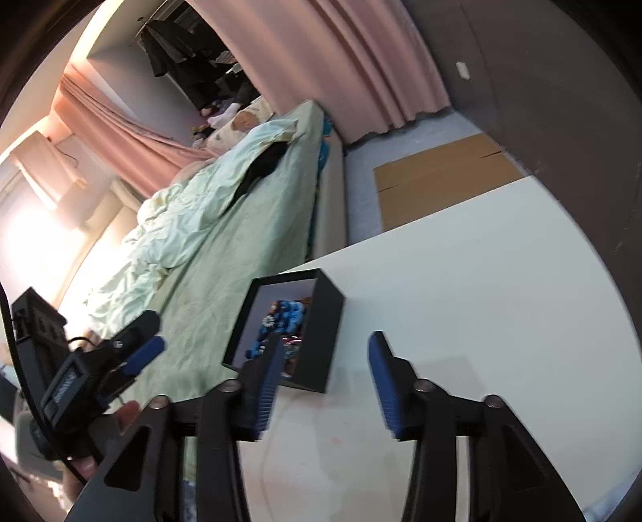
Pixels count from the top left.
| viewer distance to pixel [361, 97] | 1181 millimetres. |
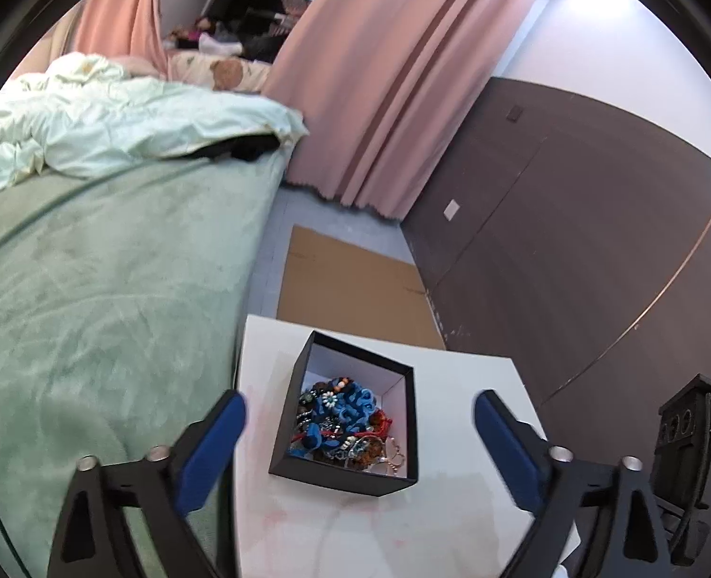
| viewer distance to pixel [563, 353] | 657 millimetres. |
